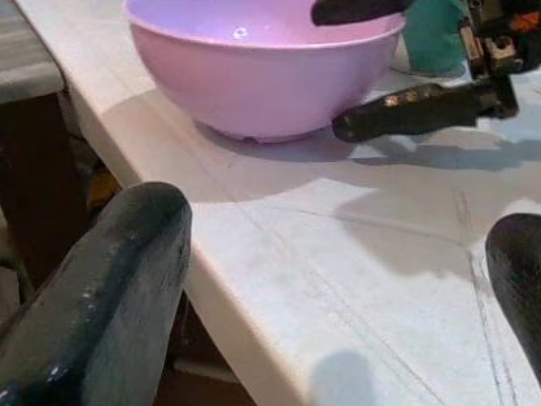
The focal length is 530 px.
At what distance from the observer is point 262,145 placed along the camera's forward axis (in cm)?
27.8

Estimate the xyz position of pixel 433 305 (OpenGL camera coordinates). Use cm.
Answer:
(5.8, -3.6, -18.3)

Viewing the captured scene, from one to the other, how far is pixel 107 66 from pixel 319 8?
7.07 inches

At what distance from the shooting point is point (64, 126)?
405 mm

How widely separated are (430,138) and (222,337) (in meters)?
0.155

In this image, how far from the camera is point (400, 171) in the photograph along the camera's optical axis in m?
0.254

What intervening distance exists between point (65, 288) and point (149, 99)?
282 mm

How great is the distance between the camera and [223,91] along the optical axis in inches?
9.40

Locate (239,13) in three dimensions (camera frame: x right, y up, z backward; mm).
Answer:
(-19, 118, -323)

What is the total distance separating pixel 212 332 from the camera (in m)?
0.221

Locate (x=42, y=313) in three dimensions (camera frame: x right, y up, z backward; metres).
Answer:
(-0.027, -0.013, -0.064)

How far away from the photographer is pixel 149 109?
0.321 m

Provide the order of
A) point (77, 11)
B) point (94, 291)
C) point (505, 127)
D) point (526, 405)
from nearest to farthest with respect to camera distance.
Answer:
point (94, 291)
point (526, 405)
point (505, 127)
point (77, 11)

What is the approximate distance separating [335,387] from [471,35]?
0.535ft

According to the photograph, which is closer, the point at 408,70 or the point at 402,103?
the point at 402,103

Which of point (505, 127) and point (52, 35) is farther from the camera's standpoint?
point (52, 35)

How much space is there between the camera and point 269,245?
21.2 cm

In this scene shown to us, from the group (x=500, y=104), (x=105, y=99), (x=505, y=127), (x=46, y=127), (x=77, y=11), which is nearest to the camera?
(x=500, y=104)

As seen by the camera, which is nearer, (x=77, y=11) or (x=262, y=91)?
(x=262, y=91)

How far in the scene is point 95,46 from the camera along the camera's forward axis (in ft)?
1.381

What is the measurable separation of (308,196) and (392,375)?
10.0 centimetres

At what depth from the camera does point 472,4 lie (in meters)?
0.219

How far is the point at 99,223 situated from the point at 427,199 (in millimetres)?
182
